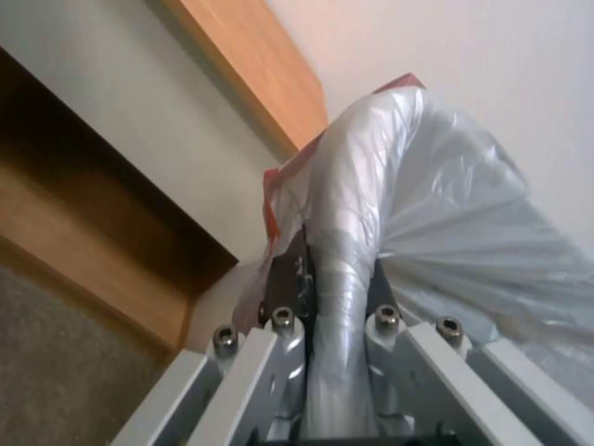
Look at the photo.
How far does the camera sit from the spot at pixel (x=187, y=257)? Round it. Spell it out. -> sixty-seven centimetres
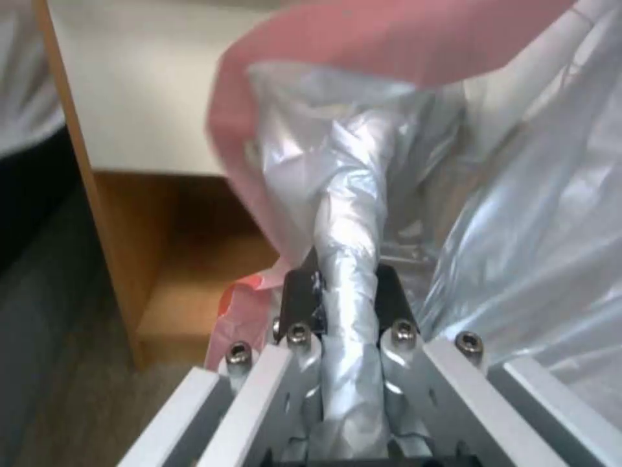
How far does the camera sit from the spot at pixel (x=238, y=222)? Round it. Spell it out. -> sixty-seven centimetres
